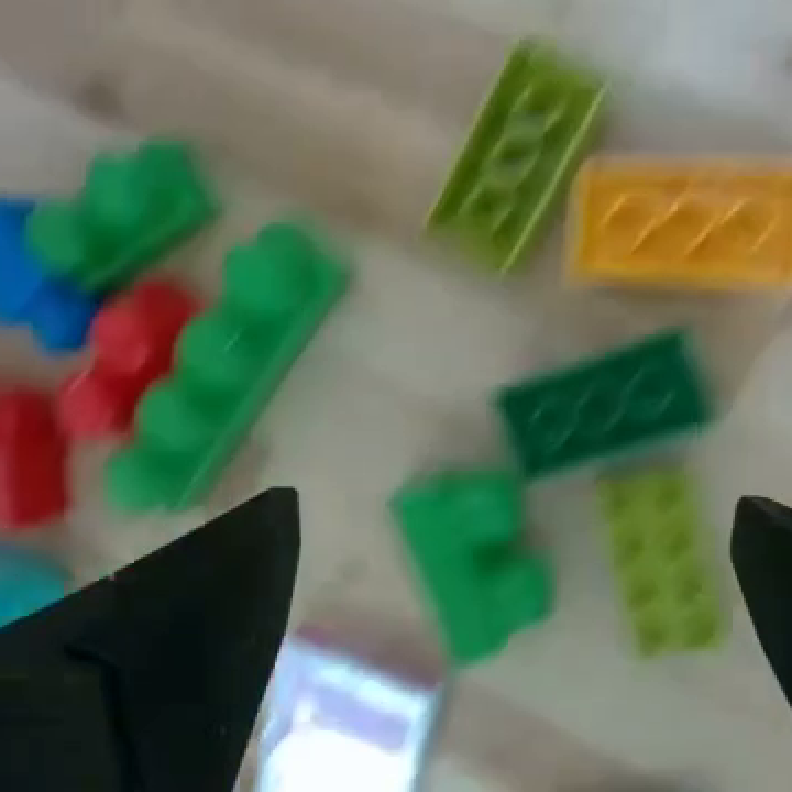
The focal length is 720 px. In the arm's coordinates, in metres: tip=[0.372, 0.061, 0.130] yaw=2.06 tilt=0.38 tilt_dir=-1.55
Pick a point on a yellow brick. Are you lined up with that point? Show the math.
Yellow brick: pixel (694, 221)
Where the gripper would land: (619, 393)
Error right in the picture ≈ 0.018 m
Error up in the picture ≈ 0.051 m
Picture right, in the arm's axes = (cos(yaw), sin(yaw)) = (cos(2.06), sin(2.06)) = (-0.470, 0.883)
Picture up, in the arm's axes = (-sin(yaw), cos(yaw)) = (-0.883, -0.470)
Move = error right * picture right + error up * picture up = 0.018 * (-0.470, 0.883) + 0.051 * (-0.883, -0.470) = (-0.053, -0.008) m
New position = tip + move = (0.372, 0.061) + (-0.053, -0.008) = (0.319, 0.053) m
Length of the move = sqrt((-0.053)^2 + (-0.008)^2) = 0.054 m
Lined up (within 0.02 m)? 0.054 >= 0.02, so no
